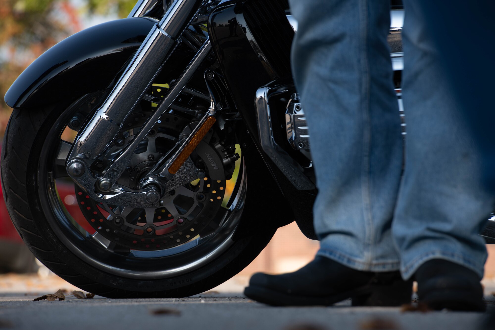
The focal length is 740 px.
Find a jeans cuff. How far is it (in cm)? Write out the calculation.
Pixel: (358, 262)
Edge pixels: (316, 252), (397, 269)
Size in pixels = √((397 − 316)² + (269 − 252)²) = 83 px
Actual size ≈ 14.7 cm
Distance from the camera = focal length × actual size ÷ size in pixels = 740 × 14.7 ÷ 83 = 131.1 cm
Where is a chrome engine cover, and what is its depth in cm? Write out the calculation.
Pixel: (296, 124)
Edge pixels: (292, 94), (300, 149)
Size in pixels = √((300 − 292)² + (149 − 94)²) = 56 px
Actual size ≈ 12.3 cm
Distance from the camera = focal length × actual size ÷ size in pixels = 740 × 12.3 ÷ 56 = 162.5 cm
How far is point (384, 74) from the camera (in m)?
1.351
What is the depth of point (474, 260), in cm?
126.5
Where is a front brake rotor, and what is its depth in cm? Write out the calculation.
Pixel: (175, 203)
Edge pixels: (144, 249), (165, 114)
Size in pixels = √((165 − 144)² + (249 − 114)²) = 137 px
Actual size ≈ 33.7 cm
Distance from the camera = focal length × actual size ÷ size in pixels = 740 × 33.7 ÷ 137 = 182.0 cm
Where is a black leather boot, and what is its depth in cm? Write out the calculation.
Pixel: (328, 286)
Edge pixels: (247, 287), (411, 287)
Size in pixels = 411 − 247 = 164 px
Actual size ≈ 29.3 cm
Distance from the camera = focal length × actual size ÷ size in pixels = 740 × 29.3 ÷ 164 = 132.2 cm
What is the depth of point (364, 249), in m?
1.301
